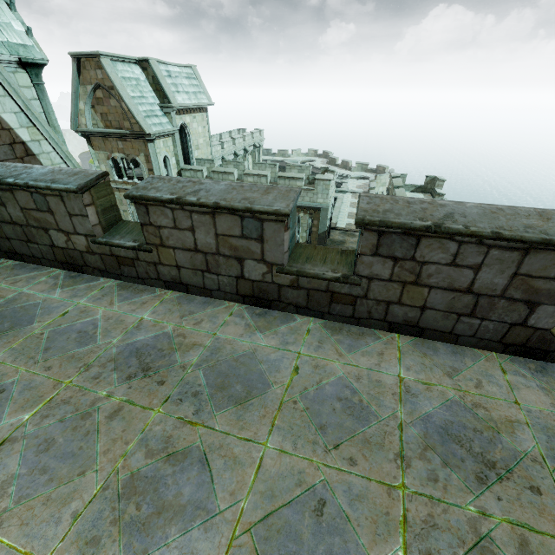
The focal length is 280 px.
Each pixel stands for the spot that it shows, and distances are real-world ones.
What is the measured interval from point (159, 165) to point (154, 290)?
65.1 feet

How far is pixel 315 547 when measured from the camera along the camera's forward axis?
2062mm

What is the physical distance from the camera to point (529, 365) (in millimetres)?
3477

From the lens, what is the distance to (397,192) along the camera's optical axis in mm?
18734

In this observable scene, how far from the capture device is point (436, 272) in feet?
10.8

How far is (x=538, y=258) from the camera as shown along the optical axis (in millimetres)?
2916

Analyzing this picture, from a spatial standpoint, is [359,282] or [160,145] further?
[160,145]

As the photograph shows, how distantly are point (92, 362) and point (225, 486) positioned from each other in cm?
228

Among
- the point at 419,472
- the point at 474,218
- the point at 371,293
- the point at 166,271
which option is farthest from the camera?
the point at 166,271

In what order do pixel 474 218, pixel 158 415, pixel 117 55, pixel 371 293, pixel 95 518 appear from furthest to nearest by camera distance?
1. pixel 117 55
2. pixel 371 293
3. pixel 474 218
4. pixel 158 415
5. pixel 95 518

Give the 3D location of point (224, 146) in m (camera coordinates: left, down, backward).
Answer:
(5.96, -14.68, -31.00)

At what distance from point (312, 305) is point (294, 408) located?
151 cm

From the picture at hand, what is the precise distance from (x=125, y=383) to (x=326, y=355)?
243 centimetres

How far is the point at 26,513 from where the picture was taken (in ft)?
7.27

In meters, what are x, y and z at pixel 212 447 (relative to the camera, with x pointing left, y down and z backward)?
(0.62, 1.62, -2.64)

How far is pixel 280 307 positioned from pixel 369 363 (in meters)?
1.49

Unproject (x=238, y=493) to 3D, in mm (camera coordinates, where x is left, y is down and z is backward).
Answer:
(332, 1821, -2336)

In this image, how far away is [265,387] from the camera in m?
3.19

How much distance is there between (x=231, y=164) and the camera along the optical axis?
996 inches

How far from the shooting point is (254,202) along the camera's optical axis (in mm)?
3555

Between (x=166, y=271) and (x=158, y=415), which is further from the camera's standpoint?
(x=166, y=271)

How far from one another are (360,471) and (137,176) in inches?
1122

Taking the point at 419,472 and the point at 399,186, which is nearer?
the point at 419,472
